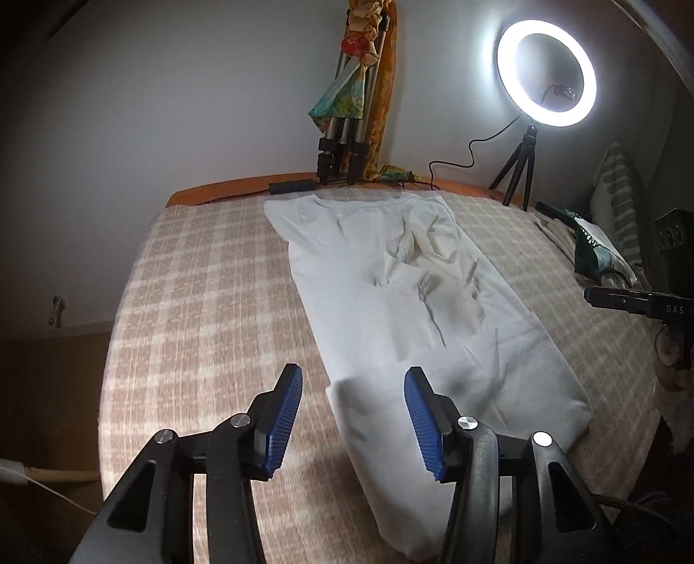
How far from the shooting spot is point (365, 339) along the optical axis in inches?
8.30

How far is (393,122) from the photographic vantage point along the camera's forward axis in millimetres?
401

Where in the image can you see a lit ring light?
(547, 72)

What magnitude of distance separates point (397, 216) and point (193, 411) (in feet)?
1.009

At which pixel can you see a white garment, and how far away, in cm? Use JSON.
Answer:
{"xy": [416, 329], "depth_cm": 22.1}

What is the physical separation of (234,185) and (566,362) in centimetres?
52.9

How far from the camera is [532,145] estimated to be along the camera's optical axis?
1.366 ft

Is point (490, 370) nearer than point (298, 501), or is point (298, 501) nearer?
point (298, 501)

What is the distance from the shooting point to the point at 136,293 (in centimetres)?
21.3

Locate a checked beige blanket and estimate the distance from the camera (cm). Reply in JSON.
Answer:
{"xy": [207, 303], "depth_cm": 21.9}

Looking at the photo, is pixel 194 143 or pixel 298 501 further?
pixel 194 143

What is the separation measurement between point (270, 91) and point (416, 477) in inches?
19.22

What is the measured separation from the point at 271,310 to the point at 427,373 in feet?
0.454

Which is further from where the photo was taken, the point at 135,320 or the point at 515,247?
the point at 515,247

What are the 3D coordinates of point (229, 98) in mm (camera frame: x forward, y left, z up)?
(288, 184, 309)

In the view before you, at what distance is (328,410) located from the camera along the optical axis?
0.568ft

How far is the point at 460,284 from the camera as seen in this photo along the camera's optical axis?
27.4cm

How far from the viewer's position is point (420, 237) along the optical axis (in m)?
0.284

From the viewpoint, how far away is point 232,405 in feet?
0.541

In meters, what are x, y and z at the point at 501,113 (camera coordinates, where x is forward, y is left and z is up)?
(0.400, -0.326, 0.405)
